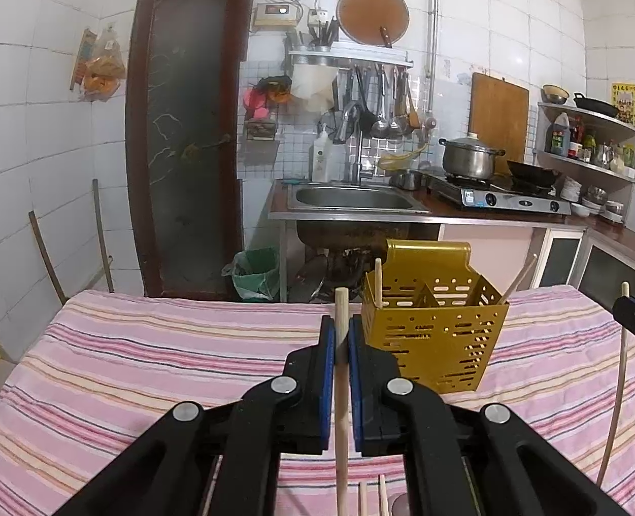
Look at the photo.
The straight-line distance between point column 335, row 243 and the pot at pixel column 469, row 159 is 671 mm.
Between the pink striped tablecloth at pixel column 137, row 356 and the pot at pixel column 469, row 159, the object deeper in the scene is the pot.
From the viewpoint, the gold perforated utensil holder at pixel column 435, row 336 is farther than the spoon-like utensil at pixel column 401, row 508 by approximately 101 mm.
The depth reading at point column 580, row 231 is 1158 mm.
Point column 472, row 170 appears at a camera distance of 1166 mm.
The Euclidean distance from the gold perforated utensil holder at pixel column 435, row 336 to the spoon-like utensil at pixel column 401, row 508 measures 175 mm.
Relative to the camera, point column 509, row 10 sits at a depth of 1167 mm.
